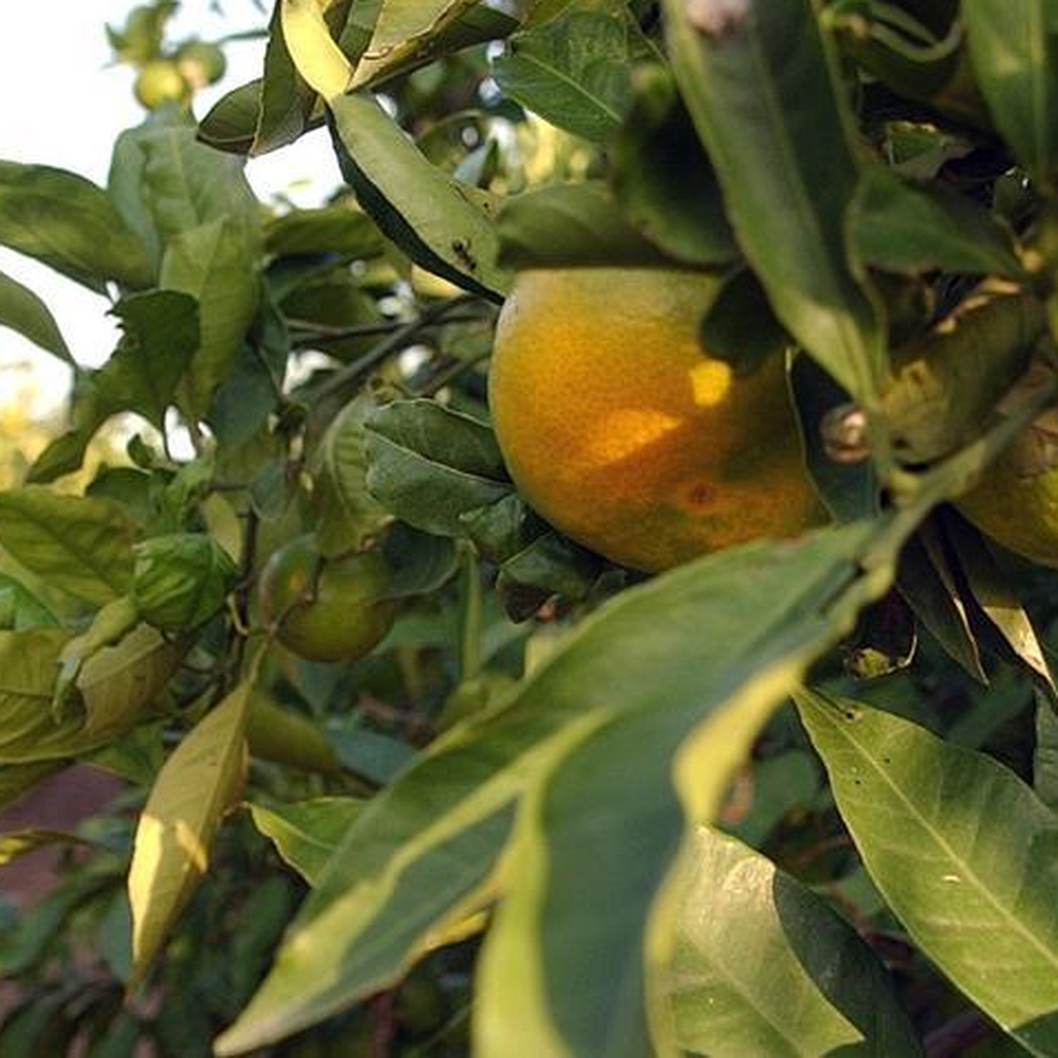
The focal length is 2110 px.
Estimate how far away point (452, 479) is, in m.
0.508
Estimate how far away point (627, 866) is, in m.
0.271
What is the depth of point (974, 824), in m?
0.457
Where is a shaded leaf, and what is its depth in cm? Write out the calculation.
Position in the image: (184, 824)
Edge pixels: (129, 979), (242, 685)
Span in pixels = sqrt((242 - 129)^2 + (979 - 685)^2) = 315 px
Physical span: about 8.2 cm
Distance = focal length * physical span / span in pixels = 2110 * 8.2 / 315 = 54.9 cm
